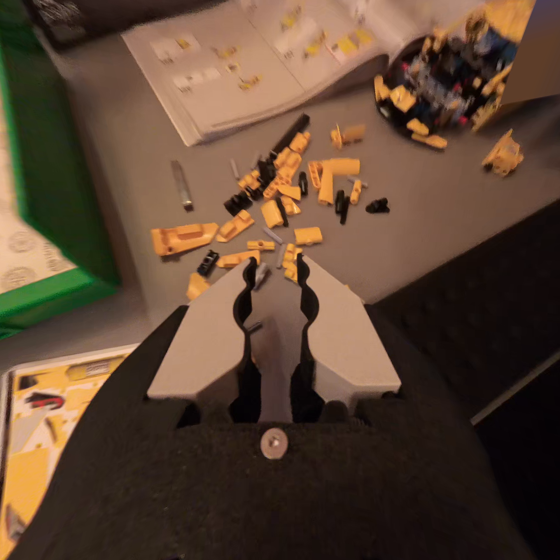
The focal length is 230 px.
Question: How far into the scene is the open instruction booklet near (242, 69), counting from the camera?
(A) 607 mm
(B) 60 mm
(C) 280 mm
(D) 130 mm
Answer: C

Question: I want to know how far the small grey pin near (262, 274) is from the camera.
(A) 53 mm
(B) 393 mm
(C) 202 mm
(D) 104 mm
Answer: C

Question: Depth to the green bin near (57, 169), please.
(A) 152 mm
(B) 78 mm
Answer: A

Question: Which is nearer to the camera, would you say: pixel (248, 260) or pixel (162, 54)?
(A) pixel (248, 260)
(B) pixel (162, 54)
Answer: A

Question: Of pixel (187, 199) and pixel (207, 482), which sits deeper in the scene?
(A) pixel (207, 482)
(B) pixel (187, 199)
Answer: B

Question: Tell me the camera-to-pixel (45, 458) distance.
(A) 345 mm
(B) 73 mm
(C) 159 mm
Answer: C

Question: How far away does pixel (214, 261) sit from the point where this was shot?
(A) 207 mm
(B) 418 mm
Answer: A

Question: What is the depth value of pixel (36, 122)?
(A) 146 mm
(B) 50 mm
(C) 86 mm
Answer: A

